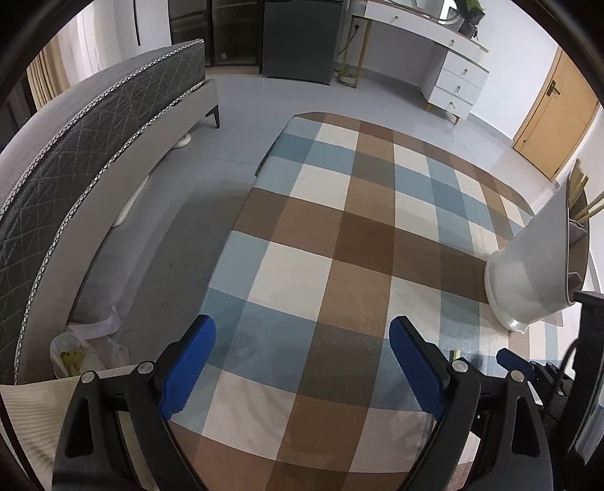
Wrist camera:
Input: what depth is the point at x=468, y=345 at
I need it in cm. Roughly is fine. Write numbers in words.
Output: nineteen centimetres
Input: What's the distance from my viewpoint to the point at x=239, y=176 (cm)? Roughly is fine. Write numbers in words.
Output: seventy-five centimetres
Input: Of the two, the point at x=177, y=223 and the point at x=449, y=354, which one is farther back?
Output: the point at x=177, y=223
Input: Between the point at x=190, y=434 and the point at x=145, y=165, which is further from where the shot was taken?
Output: the point at x=145, y=165
Input: distance camera the point at x=319, y=386
I need it in cm. Roughly is fine. Write numbers in words.
Output: seventeen centimetres
Input: How far from the point at x=190, y=434 is the point at x=468, y=345 (cm)? Roughly is fine. Write numbers in words.
Output: twenty-eight centimetres
